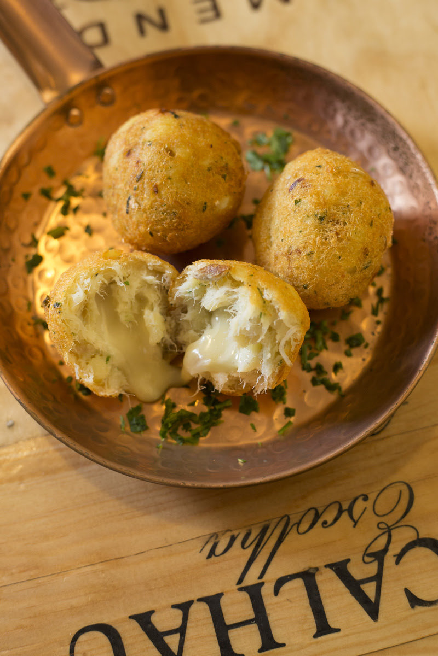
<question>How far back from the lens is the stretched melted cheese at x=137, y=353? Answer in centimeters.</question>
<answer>approximately 23.0 cm</answer>
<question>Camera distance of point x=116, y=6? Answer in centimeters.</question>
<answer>approximately 29.8 cm</answer>
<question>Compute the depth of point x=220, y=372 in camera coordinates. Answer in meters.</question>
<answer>approximately 0.225 m</answer>
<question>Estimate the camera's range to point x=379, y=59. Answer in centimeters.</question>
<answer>approximately 29.2 cm</answer>
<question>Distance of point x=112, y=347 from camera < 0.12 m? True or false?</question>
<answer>false</answer>
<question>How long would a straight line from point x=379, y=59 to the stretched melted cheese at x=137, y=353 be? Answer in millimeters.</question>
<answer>approximately 163 mm</answer>
